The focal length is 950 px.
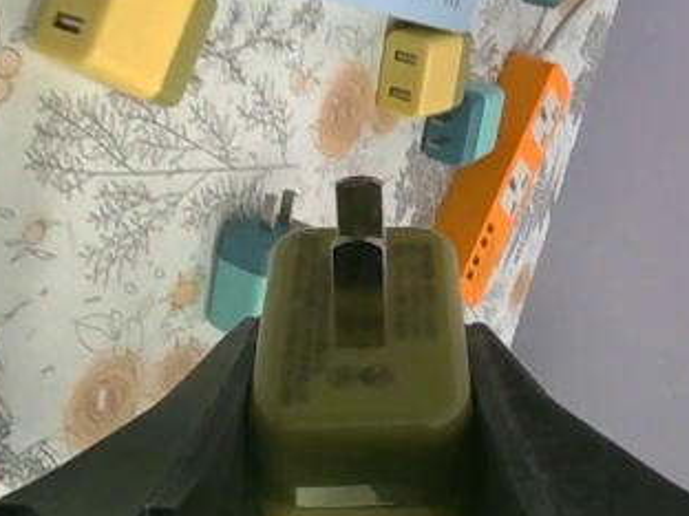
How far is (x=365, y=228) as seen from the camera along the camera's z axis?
13.5 centimetres

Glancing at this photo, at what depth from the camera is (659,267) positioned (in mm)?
800

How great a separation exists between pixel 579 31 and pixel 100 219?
465 mm

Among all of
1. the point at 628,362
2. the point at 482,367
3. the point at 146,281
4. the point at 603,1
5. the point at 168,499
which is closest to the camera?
the point at 168,499

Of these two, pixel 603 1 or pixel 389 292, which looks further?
pixel 603 1

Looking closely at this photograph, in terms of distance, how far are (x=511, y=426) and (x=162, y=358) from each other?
1.011 ft

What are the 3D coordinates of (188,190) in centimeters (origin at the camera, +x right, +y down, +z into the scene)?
(-6.0, -2.6, 36.8)

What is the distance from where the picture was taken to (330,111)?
17.16 inches

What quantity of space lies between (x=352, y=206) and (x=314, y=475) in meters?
0.04

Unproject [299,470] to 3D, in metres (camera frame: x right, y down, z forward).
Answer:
(-0.005, 0.025, 0.113)

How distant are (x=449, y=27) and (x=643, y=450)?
512mm

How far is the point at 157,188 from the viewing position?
0.35 m

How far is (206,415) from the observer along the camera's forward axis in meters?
0.10

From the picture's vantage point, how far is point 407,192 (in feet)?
1.75

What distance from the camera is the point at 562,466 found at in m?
0.09

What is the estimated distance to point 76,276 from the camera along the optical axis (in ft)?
1.09

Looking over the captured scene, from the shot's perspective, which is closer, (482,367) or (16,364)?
(482,367)

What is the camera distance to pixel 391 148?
0.50 meters

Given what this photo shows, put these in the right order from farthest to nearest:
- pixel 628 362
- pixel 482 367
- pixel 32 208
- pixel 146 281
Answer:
pixel 628 362, pixel 146 281, pixel 32 208, pixel 482 367

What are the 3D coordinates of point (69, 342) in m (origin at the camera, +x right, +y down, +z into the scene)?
(-0.097, 0.030, 0.342)

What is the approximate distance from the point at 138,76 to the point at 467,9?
22.0cm

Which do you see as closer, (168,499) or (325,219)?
(168,499)

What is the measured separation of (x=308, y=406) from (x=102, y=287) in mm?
249
